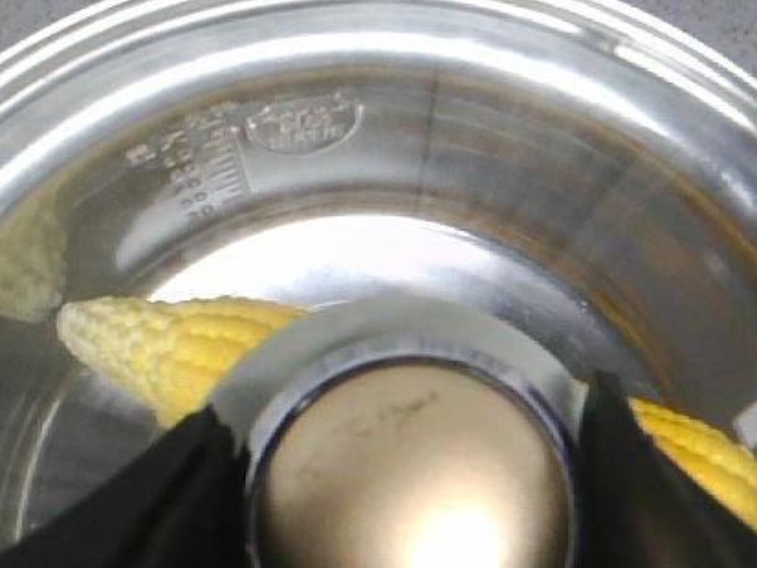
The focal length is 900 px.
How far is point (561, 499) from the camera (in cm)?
10.8
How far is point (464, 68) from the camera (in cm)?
20.4
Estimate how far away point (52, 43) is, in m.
0.184
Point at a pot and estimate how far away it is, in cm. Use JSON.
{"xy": [312, 127], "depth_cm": 21.6}
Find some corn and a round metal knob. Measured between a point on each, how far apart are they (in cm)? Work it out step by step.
Corn: at (165, 354), depth ~ 21.5 cm
Round metal knob: at (415, 488), depth ~ 10.5 cm
Difference in the image plane ~ 6.1 cm
Depth difference = 21.5 - 10.5 = 11.0 cm
Total distance = sqrt(difference in the image plane**2 + depth difference**2) = sqrt(6.1**2 + 11.0**2) = 12.6 cm
